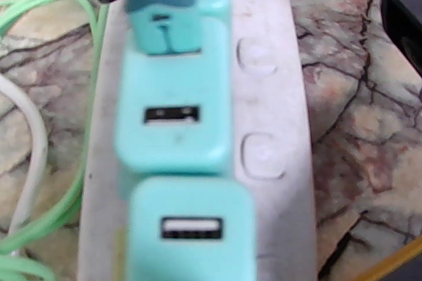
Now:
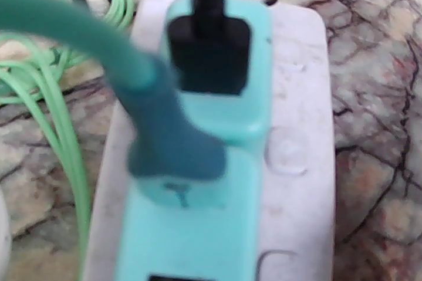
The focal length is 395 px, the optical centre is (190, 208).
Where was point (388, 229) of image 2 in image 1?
[359, 130]
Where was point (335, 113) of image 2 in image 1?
[296, 37]
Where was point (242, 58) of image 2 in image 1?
out of view
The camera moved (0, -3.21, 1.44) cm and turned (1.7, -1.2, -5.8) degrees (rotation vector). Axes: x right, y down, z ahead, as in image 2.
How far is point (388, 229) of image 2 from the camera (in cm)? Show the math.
In image 1: (359, 130)
Lens distortion: too large to triangulate
Estimated depth ≈ 15.5 cm
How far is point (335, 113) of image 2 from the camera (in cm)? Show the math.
In image 1: (296, 37)
Lens distortion: too large to triangulate
Estimated depth ≈ 16.7 cm
